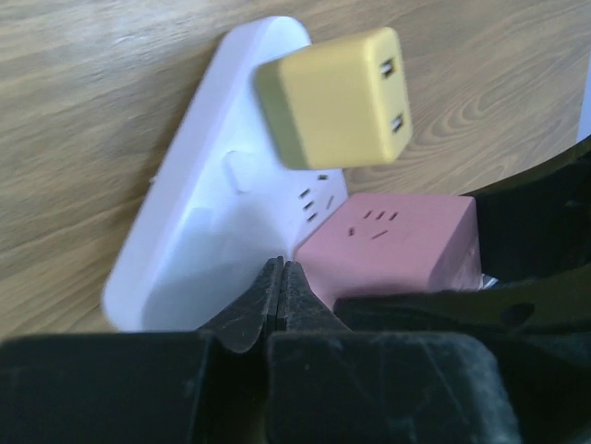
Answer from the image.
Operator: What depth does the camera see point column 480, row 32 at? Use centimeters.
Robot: Depth: 27.1 centimeters.
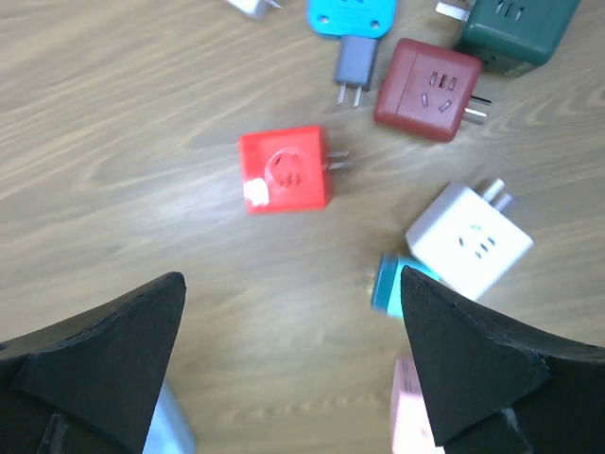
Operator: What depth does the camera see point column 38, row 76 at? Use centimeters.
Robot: Depth: 36.0 centimeters.
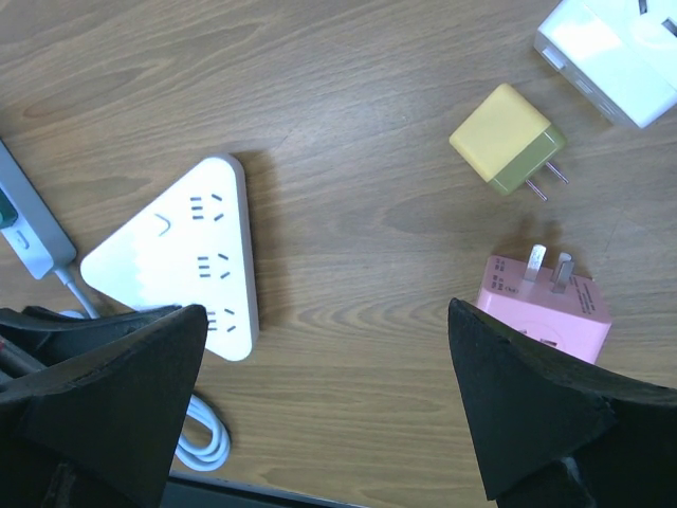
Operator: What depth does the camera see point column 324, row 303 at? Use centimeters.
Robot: Depth: 31.6 centimeters.
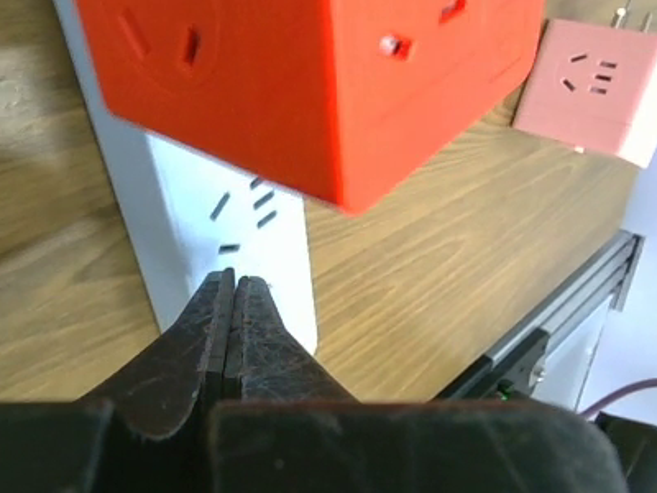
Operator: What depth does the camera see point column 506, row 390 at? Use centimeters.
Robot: Depth: 48.9 centimeters.
